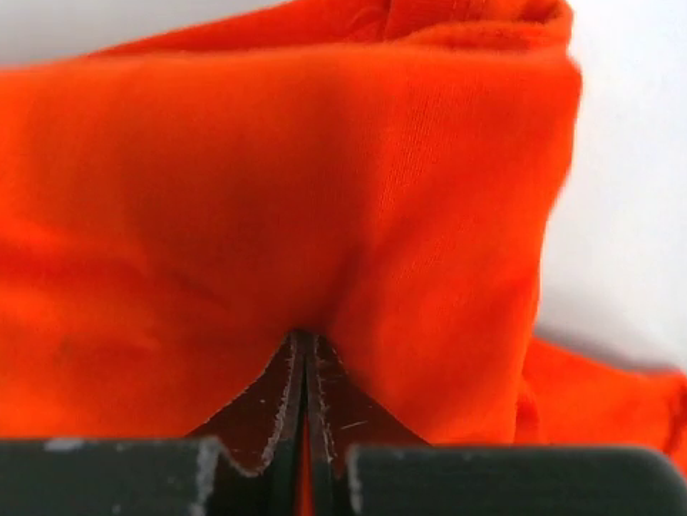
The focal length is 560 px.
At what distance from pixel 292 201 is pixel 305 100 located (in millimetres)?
24

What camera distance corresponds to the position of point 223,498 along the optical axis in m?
0.036

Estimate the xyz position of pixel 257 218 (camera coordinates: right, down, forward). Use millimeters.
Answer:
(-22, -10, 136)

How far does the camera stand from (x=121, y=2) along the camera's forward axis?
0.516 ft

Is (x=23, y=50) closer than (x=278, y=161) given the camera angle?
No

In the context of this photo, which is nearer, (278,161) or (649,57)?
(278,161)

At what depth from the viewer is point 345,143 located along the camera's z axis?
0.426 ft

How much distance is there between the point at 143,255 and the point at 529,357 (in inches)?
4.37

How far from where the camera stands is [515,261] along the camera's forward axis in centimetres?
14.1

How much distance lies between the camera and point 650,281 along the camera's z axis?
0.164 m

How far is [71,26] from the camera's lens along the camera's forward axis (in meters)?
0.159

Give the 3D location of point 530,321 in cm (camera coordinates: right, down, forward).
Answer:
(4.8, 1.6, 14.5)

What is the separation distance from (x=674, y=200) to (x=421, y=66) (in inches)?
3.37

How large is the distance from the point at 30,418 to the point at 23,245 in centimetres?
4.9

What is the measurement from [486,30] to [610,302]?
84 millimetres

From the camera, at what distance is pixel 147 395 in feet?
0.490

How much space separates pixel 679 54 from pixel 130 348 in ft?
0.553

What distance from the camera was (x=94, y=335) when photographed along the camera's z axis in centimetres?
14.9

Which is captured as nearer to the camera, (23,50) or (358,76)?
(358,76)

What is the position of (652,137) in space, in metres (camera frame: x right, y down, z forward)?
(0.084, -0.033, 0.158)

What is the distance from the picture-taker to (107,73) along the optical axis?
0.439ft
